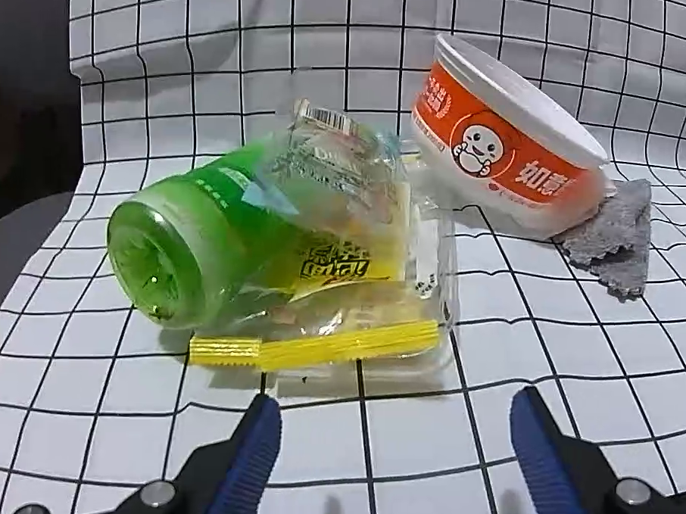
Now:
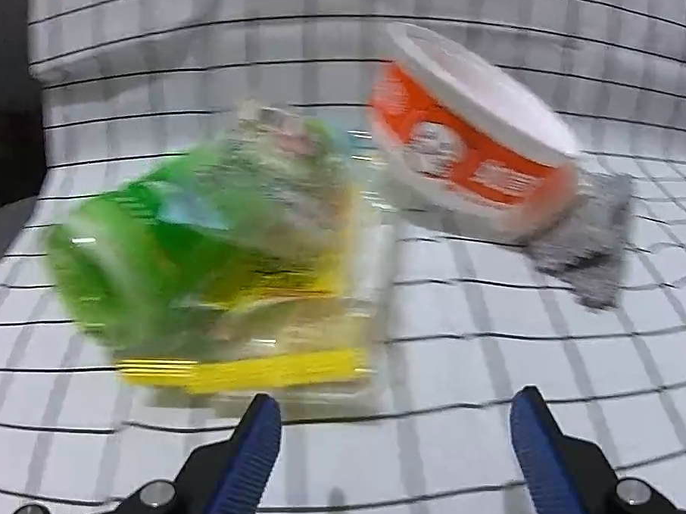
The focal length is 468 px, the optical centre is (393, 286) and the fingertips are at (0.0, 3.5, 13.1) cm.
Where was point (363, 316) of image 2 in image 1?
[420, 300]
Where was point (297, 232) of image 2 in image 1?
[359, 222]
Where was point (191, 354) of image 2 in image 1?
[255, 334]
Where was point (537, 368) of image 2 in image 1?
[574, 349]
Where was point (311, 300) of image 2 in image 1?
[373, 285]
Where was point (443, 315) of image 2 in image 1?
[488, 301]
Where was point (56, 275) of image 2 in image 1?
[126, 256]
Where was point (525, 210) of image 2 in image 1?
[557, 209]
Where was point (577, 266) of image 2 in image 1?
[605, 261]
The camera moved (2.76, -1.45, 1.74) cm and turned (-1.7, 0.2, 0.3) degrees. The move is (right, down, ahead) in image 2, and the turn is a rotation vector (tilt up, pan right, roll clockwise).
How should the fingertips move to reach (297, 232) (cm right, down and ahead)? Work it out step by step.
In image 1: (359, 222)
Lens distortion: small
With the camera's turn undone = (359, 222) rotated by (1.7, -0.2, -0.3) degrees = (357, 208)
Parallax in x = 357 - 297 = 60 px
Pixels from centre = 357 - 393 = -36 px
Depth = (focal length * move right - pixels from centre * move ahead) / parallax = (468 * 2.76 - (-36) * 1.74) / 60 = (1291.68 - (-62.64)) / 60 = 1354.32 / 60 = 22.6 cm
Right of the camera = (x - centre x) * depth / focal length = (297 - 393) * 22.6 / 468 = -4.6 cm
Down from the camera = (y - centre y) * depth / focal length = (232 - 286) * 22.6 / 468 = -2.6 cm
Offset = (right, down, depth) - fingertips = (-4.6, -2.6, 22.6) - (0.0, 3.5, 13.1) = (-4.6, -6.1, 9.5) cm
Is that point where the fingertips would close? no
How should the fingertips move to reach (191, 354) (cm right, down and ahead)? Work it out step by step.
In image 1: (255, 334)
Lens distortion: too large to triangulate
Depth by eye ≈ 19.4 cm
Right of the camera ≈ -9.0 cm
Down from the camera ≈ 3.1 cm
Offset = (right, down, depth) - fingertips = (-9.0, 3.1, 19.4) - (0.0, 3.5, 13.1) = (-9.0, -0.4, 6.3) cm
Is that point where the fingertips would close? no
